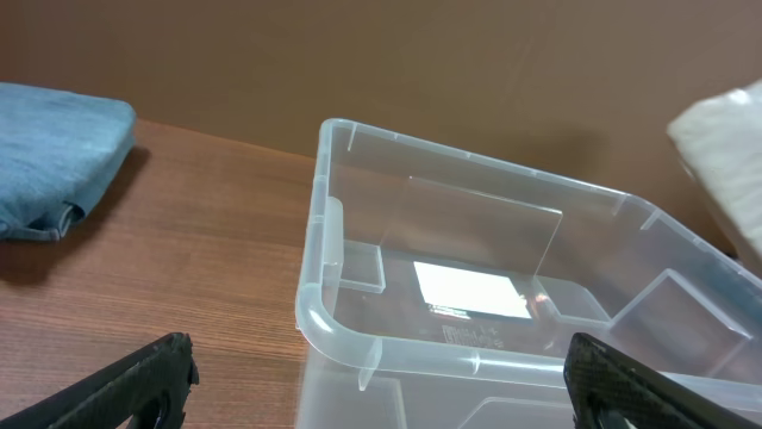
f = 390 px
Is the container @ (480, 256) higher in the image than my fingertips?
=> Yes.
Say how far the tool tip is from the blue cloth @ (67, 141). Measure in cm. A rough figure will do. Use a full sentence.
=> From the end effector fingertips to the blue cloth @ (67, 141) it is 42 centimetres.
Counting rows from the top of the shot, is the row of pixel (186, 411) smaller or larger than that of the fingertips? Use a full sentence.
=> The row number is larger for pixel (186, 411).
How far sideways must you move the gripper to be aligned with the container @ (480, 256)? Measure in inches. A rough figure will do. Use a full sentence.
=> To line the gripper up with the container @ (480, 256), it needs to move 5 inches right.
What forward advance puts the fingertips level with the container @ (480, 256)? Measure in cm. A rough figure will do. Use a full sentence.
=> In the pointing direction, the distance still to close between the jaws and the container @ (480, 256) is 32 centimetres.
